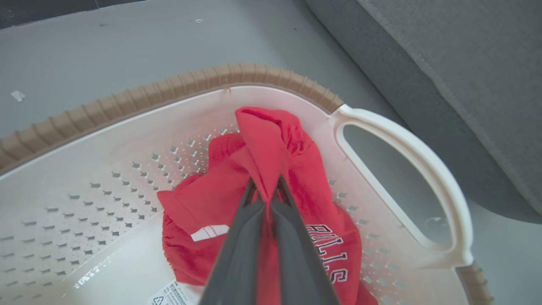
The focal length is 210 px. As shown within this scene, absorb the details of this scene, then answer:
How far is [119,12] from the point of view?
30.3 centimetres

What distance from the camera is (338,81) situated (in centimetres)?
36.7

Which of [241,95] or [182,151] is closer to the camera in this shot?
[241,95]

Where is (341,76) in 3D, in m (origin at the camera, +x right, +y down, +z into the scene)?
(0.130, -0.126, 0.373)

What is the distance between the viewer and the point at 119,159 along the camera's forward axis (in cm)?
12.2

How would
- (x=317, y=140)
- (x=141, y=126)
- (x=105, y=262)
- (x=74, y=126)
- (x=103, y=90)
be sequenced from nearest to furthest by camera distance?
(x=74, y=126) < (x=141, y=126) < (x=317, y=140) < (x=105, y=262) < (x=103, y=90)

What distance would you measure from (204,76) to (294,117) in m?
0.055

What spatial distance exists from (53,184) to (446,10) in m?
0.338

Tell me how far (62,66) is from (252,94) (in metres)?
0.300

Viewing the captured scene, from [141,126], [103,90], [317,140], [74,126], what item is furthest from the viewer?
[103,90]

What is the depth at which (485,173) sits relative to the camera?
0.218 m

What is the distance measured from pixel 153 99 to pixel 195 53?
0.262 meters

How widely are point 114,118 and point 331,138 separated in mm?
118

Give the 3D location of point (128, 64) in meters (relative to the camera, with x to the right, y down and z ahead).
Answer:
(-0.198, -0.115, 0.282)

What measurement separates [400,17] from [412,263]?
0.808 feet

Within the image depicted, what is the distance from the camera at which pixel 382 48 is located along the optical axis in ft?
0.832

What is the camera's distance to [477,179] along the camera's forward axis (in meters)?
0.235

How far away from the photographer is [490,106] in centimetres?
19.1

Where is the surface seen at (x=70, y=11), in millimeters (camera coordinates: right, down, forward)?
(-285, -193, 273)

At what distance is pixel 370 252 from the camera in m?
0.150

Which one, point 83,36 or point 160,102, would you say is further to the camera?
point 83,36

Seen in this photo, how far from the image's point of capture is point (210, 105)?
0.122 meters

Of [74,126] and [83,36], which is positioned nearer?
[74,126]
